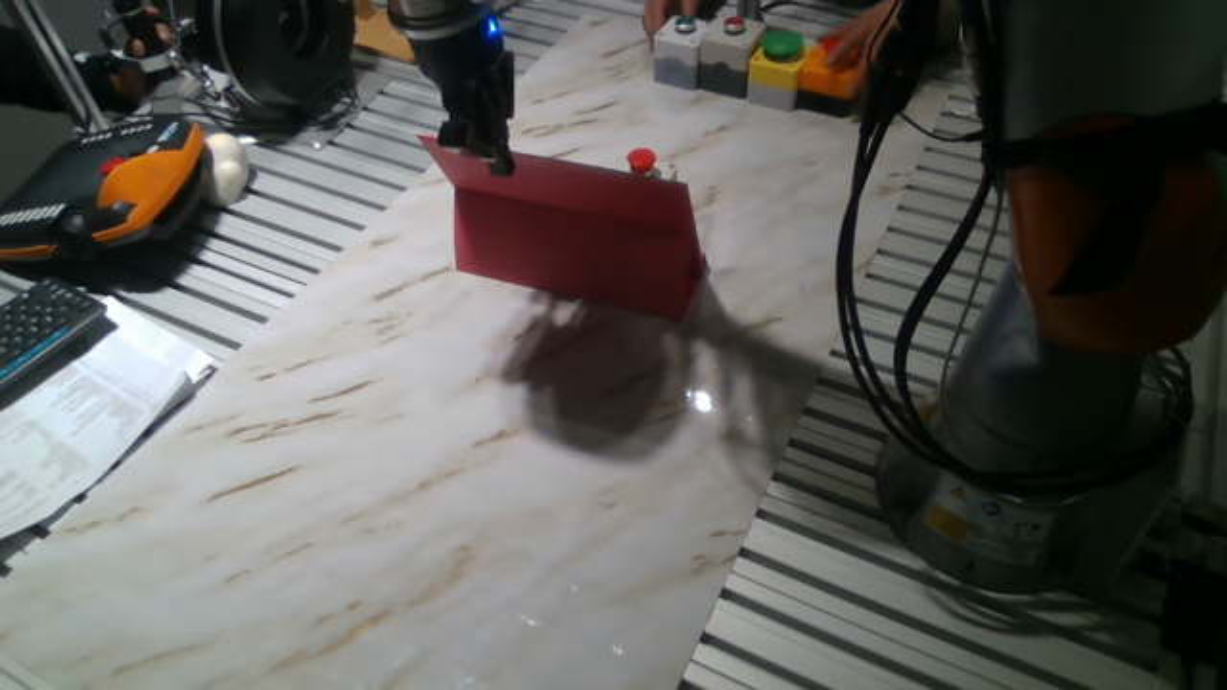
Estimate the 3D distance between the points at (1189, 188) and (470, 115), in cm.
53.3
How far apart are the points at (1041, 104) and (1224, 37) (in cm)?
8.8
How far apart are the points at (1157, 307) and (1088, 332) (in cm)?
3.9
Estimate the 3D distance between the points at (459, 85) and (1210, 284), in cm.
55.3
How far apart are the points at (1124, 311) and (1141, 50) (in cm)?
14.2
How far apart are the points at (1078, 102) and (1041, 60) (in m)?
0.030
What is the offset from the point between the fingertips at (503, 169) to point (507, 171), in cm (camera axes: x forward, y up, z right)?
-1.5, -0.5, 0.5
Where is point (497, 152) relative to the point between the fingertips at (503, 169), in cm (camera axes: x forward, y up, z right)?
-3.2, 1.0, -0.1
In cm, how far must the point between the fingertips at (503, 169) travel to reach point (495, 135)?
5.5
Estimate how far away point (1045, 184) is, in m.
0.500
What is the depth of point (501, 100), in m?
0.794
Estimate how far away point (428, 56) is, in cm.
71.6
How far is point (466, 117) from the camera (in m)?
0.764
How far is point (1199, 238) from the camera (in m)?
0.476
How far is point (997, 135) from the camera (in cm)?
52.3
